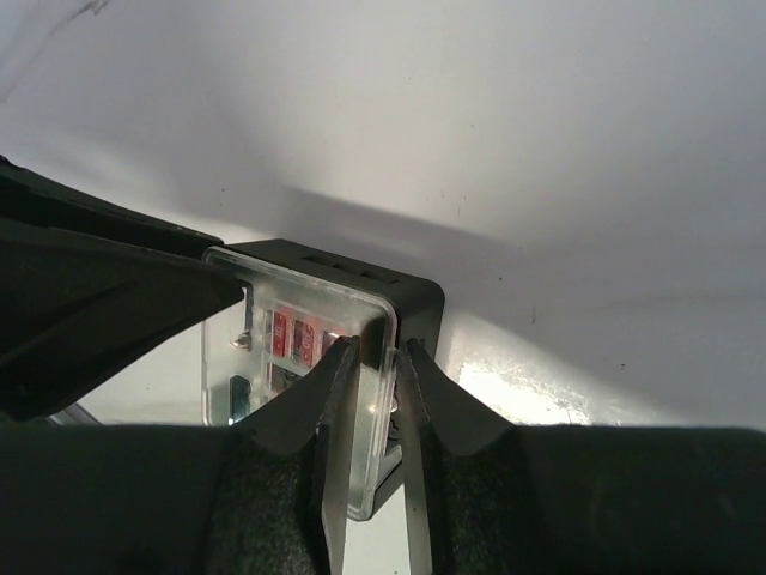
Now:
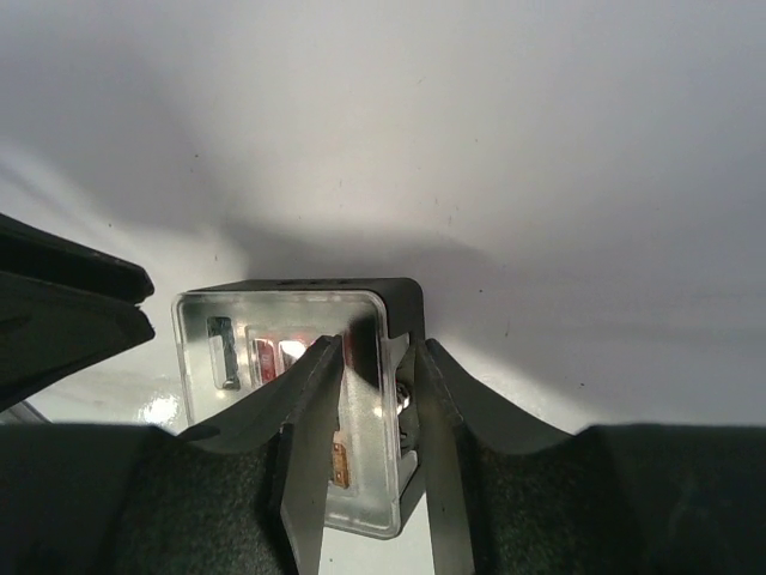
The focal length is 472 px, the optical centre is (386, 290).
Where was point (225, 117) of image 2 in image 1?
[245, 147]
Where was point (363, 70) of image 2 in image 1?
[358, 77]
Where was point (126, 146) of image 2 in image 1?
[167, 189]
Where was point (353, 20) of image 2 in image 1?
[343, 32]
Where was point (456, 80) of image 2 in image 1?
[446, 68]
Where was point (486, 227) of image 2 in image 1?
[497, 210]
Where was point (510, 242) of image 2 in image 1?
[523, 222]
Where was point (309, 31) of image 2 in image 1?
[305, 51]
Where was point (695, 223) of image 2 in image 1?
[721, 169]
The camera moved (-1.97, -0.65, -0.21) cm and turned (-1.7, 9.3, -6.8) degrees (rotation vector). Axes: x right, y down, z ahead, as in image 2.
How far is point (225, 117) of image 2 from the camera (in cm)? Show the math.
Same point in image 1: (245, 147)
Lens distortion: small
Corrected for the turn = (245, 147) rotated by (1.7, -9.3, 6.8) degrees = (175, 100)
Disparity in x = 175 − 225 = -50 px
Pixels from centre = 175 − 386 = -211 px
Depth = (focal length × move right − pixels from centre × move ahead) ÷ disparity = (472 × (-1.97) − (-211) × (-0.21)) ÷ (-50) = (-929.84 − 44.31) ÷ (-50) = -974.15 ÷ (-50) = 19.5 cm
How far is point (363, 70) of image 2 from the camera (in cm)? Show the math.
Same point in image 1: (358, 77)
Lens distortion: small
Corrected for the turn = (358, 77) rotated by (1.7, -9.3, 6.8) degrees = (306, 49)
Disparity in x = 306 − 363 = -57 px
Pixels from centre = 306 − 386 = -80 px
Depth = (focal length × move right − pixels from centre × move ahead) ÷ disparity = (472 × (-1.97) − (-80) × (-0.21)) ÷ (-57) = (-929.84 − 16.8) ÷ (-57) = -946.64 ÷ (-57) = 16.6 cm
